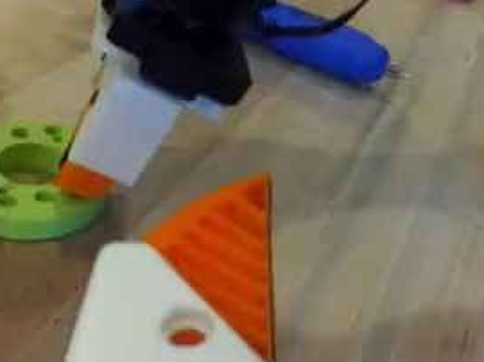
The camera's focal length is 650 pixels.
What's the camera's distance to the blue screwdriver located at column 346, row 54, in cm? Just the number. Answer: 57.1
